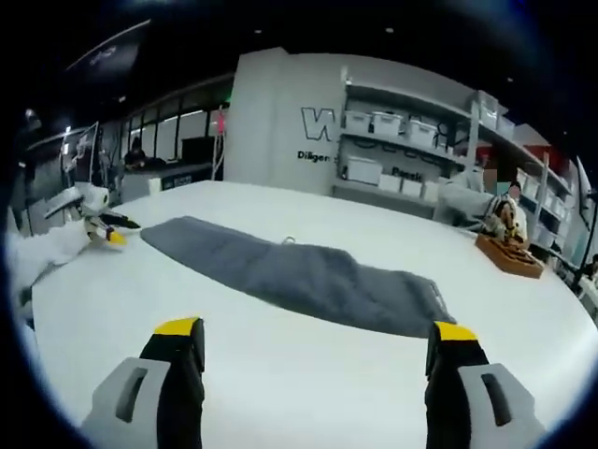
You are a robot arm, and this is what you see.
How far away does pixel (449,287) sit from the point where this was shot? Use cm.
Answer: About 37.0 cm
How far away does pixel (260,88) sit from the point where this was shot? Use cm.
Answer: About 220.8 cm
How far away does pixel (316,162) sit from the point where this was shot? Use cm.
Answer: About 257.3 cm
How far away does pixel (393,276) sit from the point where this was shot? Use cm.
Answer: About 38.1 cm
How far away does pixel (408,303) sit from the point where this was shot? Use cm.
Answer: About 30.4 cm
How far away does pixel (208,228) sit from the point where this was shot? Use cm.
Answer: About 49.2 cm
